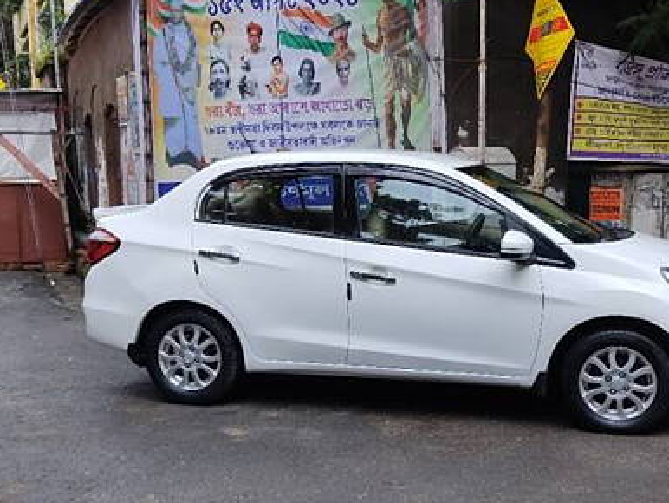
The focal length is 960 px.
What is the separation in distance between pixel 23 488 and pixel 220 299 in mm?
1810

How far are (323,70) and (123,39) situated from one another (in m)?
3.33

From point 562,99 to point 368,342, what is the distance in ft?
17.3

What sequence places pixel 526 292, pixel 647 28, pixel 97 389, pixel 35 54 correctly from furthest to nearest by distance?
pixel 35 54 > pixel 647 28 > pixel 97 389 > pixel 526 292

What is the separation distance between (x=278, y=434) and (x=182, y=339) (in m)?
1.07

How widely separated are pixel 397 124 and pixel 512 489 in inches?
241

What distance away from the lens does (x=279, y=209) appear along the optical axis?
638 cm

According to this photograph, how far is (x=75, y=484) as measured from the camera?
16.7ft

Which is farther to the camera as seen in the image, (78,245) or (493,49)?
(78,245)

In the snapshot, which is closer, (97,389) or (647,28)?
(97,389)

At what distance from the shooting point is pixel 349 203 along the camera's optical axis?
20.4 ft

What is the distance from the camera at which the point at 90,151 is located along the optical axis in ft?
54.5

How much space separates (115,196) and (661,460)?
11.0 m

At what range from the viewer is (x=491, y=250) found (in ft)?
19.3

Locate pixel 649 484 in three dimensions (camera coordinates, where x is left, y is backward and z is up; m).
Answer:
(-1.62, -4.81, -1.20)

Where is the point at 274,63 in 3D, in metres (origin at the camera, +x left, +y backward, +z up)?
(0.64, -10.55, 2.04)

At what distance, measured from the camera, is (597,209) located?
9.75 m

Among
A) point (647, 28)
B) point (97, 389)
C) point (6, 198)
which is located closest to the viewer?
point (97, 389)

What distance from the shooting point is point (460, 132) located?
1032 cm

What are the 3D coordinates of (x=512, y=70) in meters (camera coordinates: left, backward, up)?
(-1.91, -10.25, 1.94)

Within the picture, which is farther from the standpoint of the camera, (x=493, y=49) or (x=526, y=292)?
(x=493, y=49)

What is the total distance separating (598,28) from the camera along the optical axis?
10.3 meters

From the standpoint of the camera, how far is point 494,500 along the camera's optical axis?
15.3 ft
